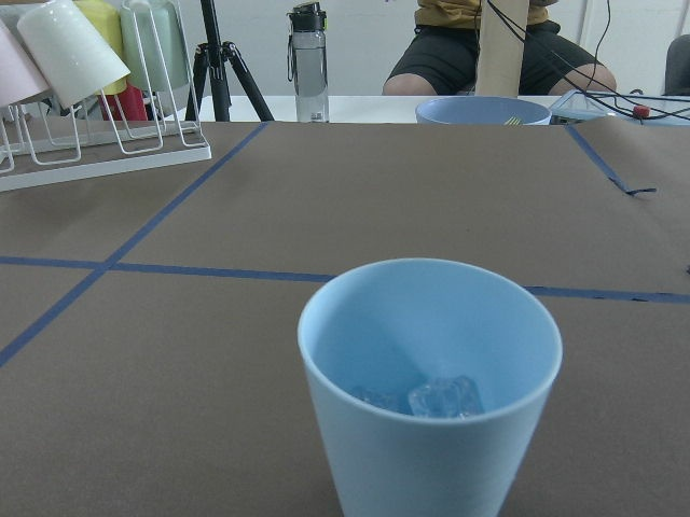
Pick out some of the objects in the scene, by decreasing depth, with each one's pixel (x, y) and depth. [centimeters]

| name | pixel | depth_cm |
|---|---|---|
| clear water bottle | [306, 41] | 95.8 |
| light blue cup | [469, 110] | 82.3 |
| black tripod | [210, 57] | 79.2 |
| white dish rack | [38, 148] | 57.1 |
| white cup | [71, 54] | 46.8 |
| white cup | [21, 80] | 45.7 |
| clear ice cube | [386, 401] | 19.2 |
| light blue cup | [387, 326] | 18.9 |
| clear ice cube | [458, 396] | 18.8 |

